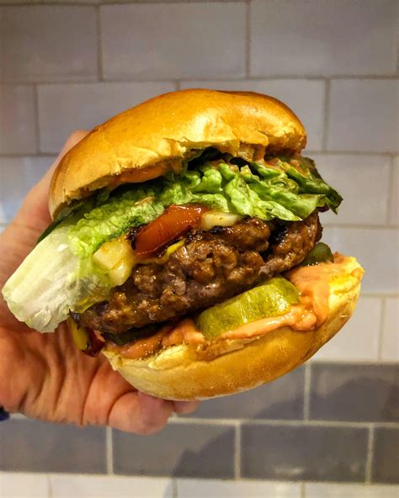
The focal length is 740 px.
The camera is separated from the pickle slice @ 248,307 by 0.296 metres.
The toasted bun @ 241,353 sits 0.294 metres from the camera.
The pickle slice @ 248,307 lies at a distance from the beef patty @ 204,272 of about 0.022 metres.
